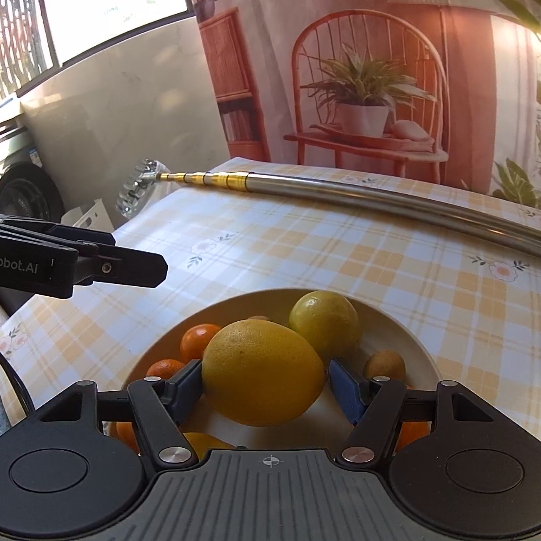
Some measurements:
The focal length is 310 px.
- Do you know how wide the lemon @ column 261, row 373 is (cm)? Leave out the unit.
= 5.0
- What is the distance between the camera and the lemon @ column 261, row 373 (cm)? Leave out the unit.
= 11.7
